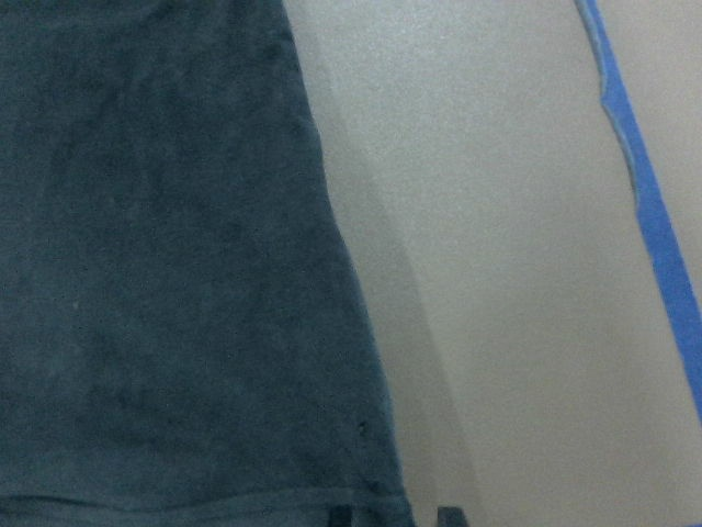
> Estimate the distance from the camera to the surface at [26, 294]. (in centimeters) Roughly is fine. Digits only.
18
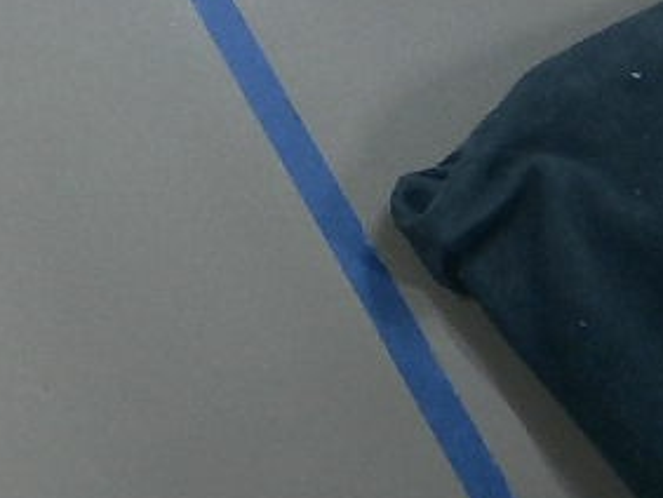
> Estimate the distance from the camera to the surface at [172, 278]. (in centimeters) Roughly is fine. Digits only.
25
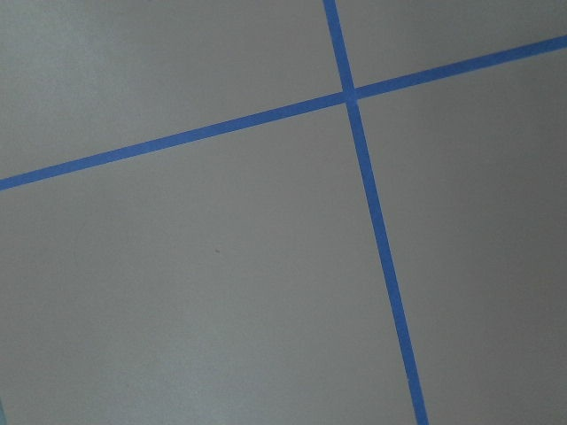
> Estimate the distance from the camera to the surface at [446, 264]. (in centimeters) Roughly is fine. Digits only.
35
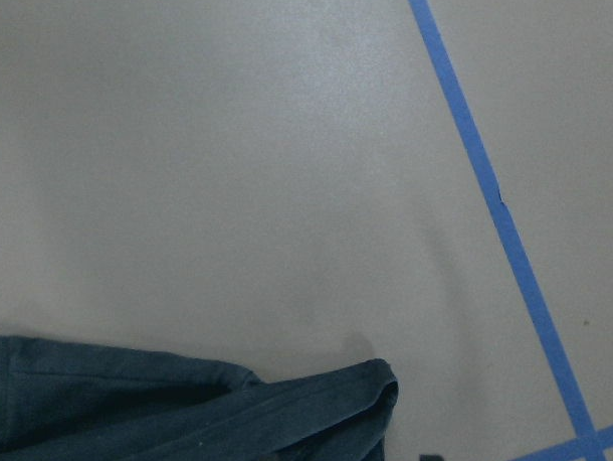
> Estimate the distance from the camera to the surface at [255, 415]. (in centimeters) Roughly is fine. Digits only.
23
